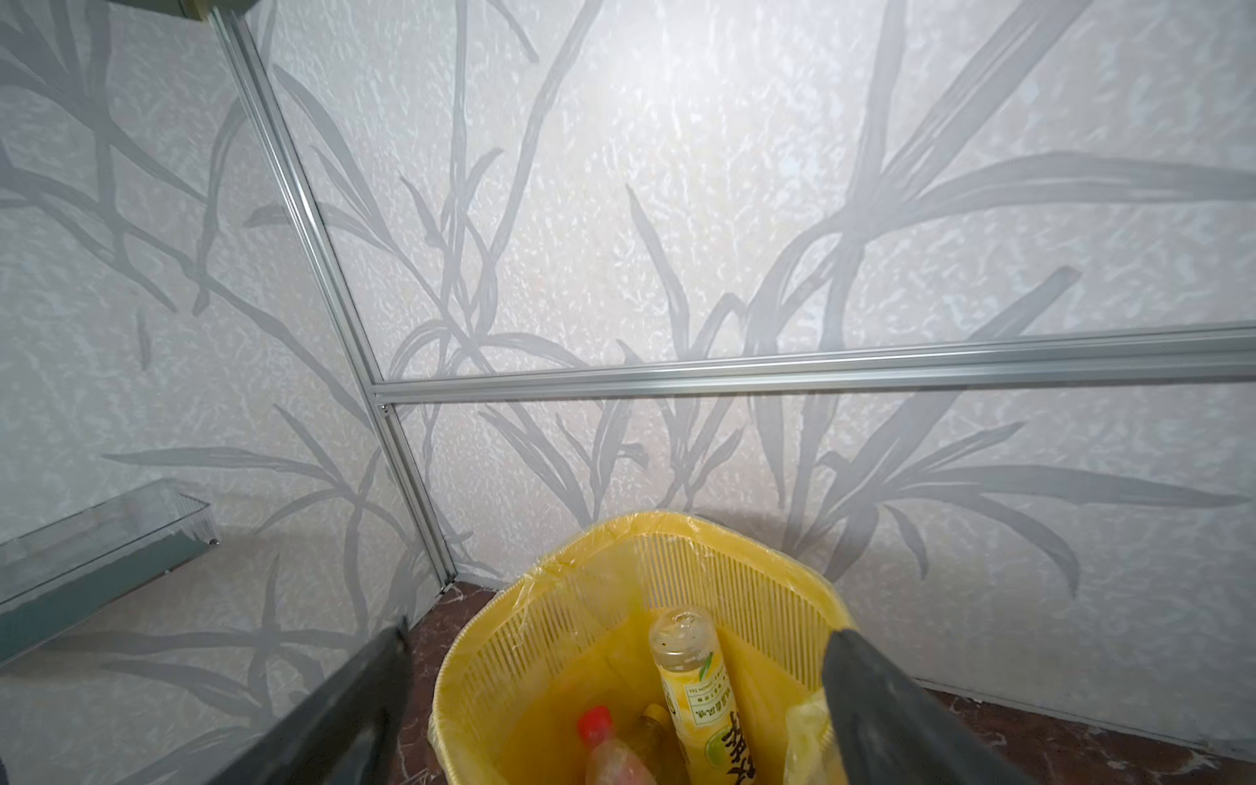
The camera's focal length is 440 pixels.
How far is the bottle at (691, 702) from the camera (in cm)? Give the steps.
True span ≈ 6.0 cm
Edges: (668, 709), (731, 691)
Span in pixels = sqrt((731 - 668)^2 + (709 - 691)^2) = 66 px
Depth = focal length * true span / span in pixels = 440 * 6.0 / 66 = 40.0 cm
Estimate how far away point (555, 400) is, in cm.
66.0
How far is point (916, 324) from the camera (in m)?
0.421
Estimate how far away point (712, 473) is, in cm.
58.6
